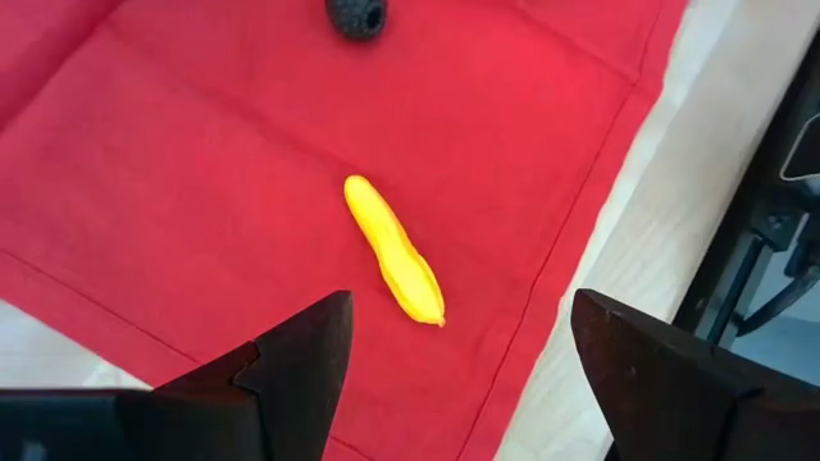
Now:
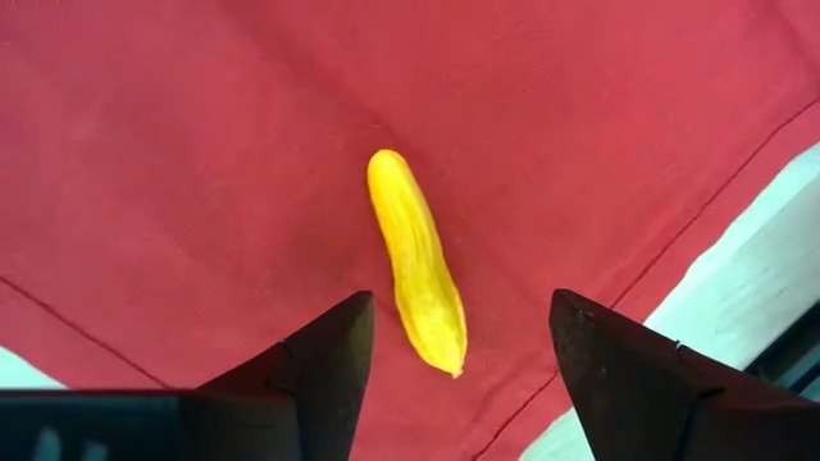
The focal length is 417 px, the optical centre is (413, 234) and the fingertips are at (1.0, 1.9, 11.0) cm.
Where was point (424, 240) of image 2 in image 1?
[392, 229]
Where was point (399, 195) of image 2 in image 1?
[368, 202]
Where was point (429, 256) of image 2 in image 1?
[398, 239]
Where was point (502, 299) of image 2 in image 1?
[462, 264]
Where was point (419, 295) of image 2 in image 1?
[398, 268]
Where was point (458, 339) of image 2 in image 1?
[435, 298]
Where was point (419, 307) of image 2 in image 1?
[400, 278]
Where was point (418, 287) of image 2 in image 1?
[395, 262]
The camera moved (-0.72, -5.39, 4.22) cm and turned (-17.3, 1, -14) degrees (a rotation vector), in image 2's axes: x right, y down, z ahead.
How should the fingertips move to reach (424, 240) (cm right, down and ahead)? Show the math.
Same point in image 1: (392, 229)
Lens distortion: small
Corrected for the turn = (392, 229) rotated by (17.3, -1, 14) degrees = (401, 94)
Disparity in y = 94 - 240 = -146 px
Pixels from centre = 94 - 234 = -140 px
Depth = (focal length · move down - pixels from centre · move ahead) / disparity = (417 · (-5.39) - (-140) · 4.22) / (-146) = (-2247.63 - (-590.8)) / (-146) = -1656.83 / (-146) = 11.3 cm
Right of the camera = (x - centre x) · depth / focal length = (424 - 413) · 11.3 / 417 = 0.3 cm
Down from the camera = (y - centre y) · depth / focal length = (240 - 234) · 11.3 / 417 = 0.2 cm
Offset = (right, down, depth) - fingertips = (0.3, 0.2, 11.3) - (1.0, 1.9, 11.0) = (-0.7, -1.7, 0.3) cm
Would the fingertips close on that exact spot? maybe
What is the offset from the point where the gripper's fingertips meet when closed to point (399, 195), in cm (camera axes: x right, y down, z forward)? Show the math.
Same point in image 1: (368, 202)
Lens distortion: small
Corrected for the turn = (368, 202) rotated by (17.3, -1, 14) degrees = (383, 57)
Disparity in y = 57 - 195 = -138 px
Pixels from centre = 57 - 234 = -177 px
Depth = (focal length · move down - pixels from centre · move ahead) / disparity = (417 · (-5.39) - (-177) · 4.22) / (-138) = (-2247.63 - (-746.94)) / (-138) = -1500.69 / (-138) = 10.9 cm
Right of the camera = (x - centre x) · depth / focal length = (399 - 413) · 10.9 / 417 = -0.4 cm
Down from the camera = (y - centre y) · depth / focal length = (195 - 234) · 10.9 / 417 = -1.0 cm
Offset = (right, down, depth) - fingertips = (-0.4, -1.0, 10.9) - (1.0, 1.9, 11.0) = (-1.4, -2.9, -0.1) cm
Would the fingertips close on that exact spot? no
